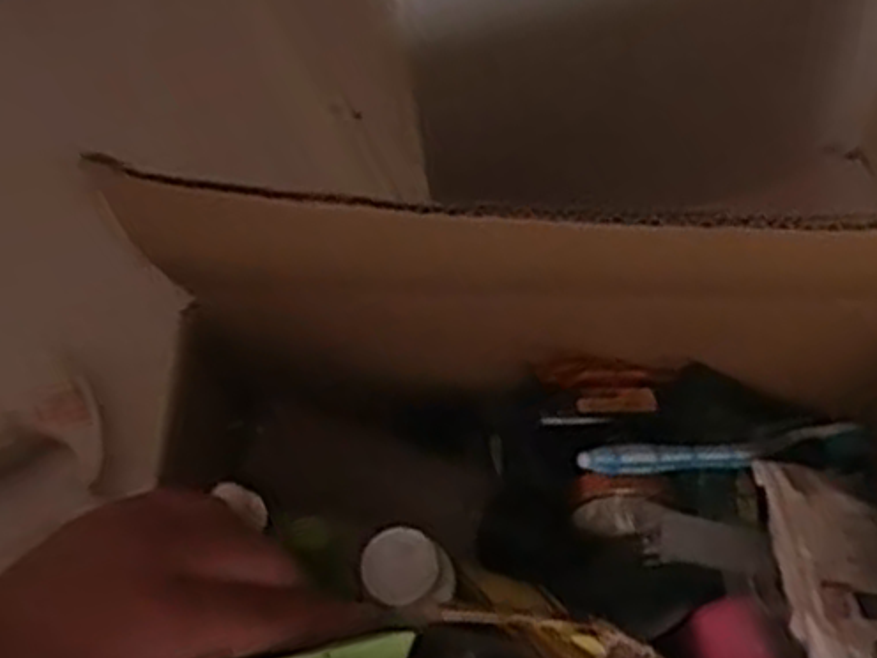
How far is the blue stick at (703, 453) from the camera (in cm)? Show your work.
Endpoints: (577, 465), (863, 435)
True span ≈ 12.8 cm
Apparent span = √((863 − 577)² + (465 − 435)²) = 288 px
Focal length ≈ 1250 px
Distance = focal length × true span / apparent span = 1250 × 12.8 / 288 = 55.6 cm
